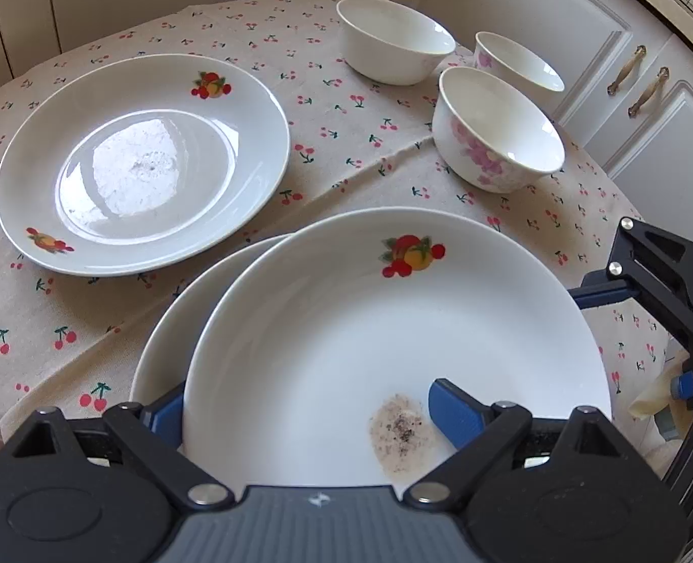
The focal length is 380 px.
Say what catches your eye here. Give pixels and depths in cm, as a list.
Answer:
- speckled crumb stain (399,432): 15.1 cm
- cherry tablecloth (339,121): 26.5 cm
- held plate (394,338): 16.6 cm

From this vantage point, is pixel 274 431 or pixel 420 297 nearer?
pixel 274 431

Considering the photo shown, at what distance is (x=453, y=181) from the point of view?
0.874ft

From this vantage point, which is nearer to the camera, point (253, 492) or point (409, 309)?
point (253, 492)

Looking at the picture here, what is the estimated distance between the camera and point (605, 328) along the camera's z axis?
0.242 meters

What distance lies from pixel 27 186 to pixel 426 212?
0.729ft

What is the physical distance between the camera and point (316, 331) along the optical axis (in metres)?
0.158

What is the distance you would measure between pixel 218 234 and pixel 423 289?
9.8 cm

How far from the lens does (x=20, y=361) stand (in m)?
0.135

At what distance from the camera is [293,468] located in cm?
13.5

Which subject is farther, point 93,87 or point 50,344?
point 93,87

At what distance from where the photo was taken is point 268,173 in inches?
7.56

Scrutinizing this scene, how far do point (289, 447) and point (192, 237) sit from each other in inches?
4.25

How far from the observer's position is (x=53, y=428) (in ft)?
0.228

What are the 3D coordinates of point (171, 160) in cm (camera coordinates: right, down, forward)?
(-10.8, -7.7, 21.1)

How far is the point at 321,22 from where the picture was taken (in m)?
0.344

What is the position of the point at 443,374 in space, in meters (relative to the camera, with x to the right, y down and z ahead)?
(0.044, 0.041, 0.162)

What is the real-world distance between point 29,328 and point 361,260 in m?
0.175
